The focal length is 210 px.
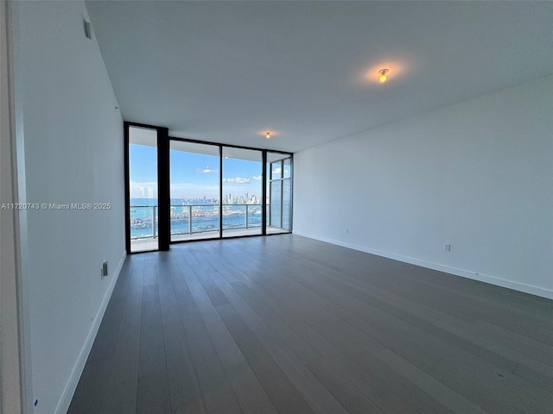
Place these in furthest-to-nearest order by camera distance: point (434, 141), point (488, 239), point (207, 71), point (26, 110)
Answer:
point (434, 141)
point (488, 239)
point (207, 71)
point (26, 110)

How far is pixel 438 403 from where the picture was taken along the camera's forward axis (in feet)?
3.86

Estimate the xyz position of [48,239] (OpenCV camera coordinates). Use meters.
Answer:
(-1.13, 0.16, 1.04)

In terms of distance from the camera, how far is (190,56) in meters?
2.17

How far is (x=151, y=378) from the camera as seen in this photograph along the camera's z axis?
1.31 meters

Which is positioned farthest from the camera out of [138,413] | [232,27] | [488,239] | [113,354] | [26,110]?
[488,239]

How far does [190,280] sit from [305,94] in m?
3.02

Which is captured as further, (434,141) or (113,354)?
(434,141)

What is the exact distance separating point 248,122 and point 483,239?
13.8 ft

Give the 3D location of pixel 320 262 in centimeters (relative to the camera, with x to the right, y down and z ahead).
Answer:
(78, 100, 376)

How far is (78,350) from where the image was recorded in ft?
4.41

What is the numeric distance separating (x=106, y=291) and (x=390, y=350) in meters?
2.73

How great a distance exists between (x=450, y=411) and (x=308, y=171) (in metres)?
5.58

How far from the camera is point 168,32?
1.87m

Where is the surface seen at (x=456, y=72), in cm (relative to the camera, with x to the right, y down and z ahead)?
(208, -155, 243)

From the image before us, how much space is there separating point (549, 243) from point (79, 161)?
189 inches

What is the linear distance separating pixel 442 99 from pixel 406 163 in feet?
3.63

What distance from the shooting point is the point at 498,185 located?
2.87 meters

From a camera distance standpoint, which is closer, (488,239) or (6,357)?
(6,357)

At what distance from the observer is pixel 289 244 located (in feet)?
17.1

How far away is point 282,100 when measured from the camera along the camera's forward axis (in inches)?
123

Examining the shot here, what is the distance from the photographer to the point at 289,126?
4.30m
